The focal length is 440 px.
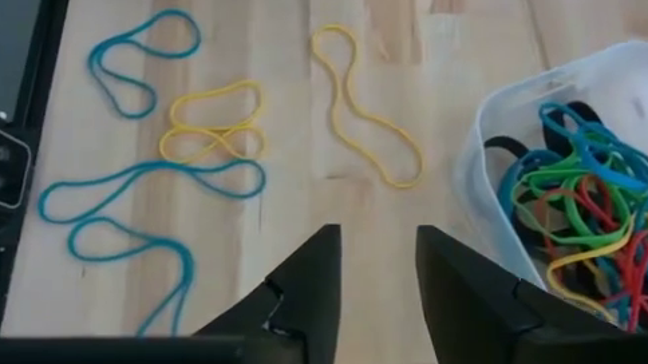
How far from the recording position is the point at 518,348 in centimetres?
5.9

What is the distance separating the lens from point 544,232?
0.824 feet

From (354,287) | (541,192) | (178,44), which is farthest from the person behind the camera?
(178,44)

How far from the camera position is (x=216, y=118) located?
316 mm

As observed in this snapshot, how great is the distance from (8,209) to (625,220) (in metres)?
0.36

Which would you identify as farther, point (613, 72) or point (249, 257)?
point (613, 72)

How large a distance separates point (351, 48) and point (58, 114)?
8.51 inches

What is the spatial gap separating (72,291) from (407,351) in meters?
0.21

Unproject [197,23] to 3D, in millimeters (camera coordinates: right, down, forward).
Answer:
(-98, -123, 340)

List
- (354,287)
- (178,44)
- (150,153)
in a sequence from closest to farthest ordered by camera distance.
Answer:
(354,287) < (150,153) < (178,44)

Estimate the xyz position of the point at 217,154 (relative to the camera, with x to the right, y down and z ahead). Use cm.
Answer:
(-7.3, -1.9, 30.7)

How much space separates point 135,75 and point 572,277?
1.084 feet

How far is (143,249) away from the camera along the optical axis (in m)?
0.28

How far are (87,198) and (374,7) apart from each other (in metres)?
0.26

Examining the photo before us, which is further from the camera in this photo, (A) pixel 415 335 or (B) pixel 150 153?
(B) pixel 150 153

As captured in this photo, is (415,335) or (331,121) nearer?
(415,335)

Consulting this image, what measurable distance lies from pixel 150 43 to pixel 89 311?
0.634 feet

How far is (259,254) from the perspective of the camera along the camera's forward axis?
11.29 inches

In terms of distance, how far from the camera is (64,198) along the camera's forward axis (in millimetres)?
294

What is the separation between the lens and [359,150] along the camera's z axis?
31.1 cm

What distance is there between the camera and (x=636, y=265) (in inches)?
9.29

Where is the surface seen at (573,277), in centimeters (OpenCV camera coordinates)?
(15.8, 6.1, 26.8)

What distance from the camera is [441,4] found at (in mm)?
353
